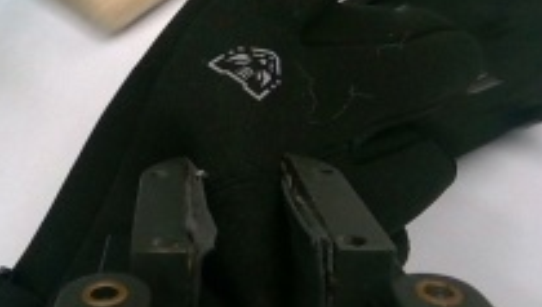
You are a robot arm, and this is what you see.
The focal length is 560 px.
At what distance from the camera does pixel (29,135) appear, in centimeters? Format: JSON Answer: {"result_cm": 23.9}
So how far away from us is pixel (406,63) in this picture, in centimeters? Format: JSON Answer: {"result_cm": 15.4}
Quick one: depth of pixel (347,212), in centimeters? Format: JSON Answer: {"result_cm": 8.7}
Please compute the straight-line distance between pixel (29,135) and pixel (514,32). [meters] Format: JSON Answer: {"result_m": 0.211}
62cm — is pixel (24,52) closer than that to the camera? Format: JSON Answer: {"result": true}
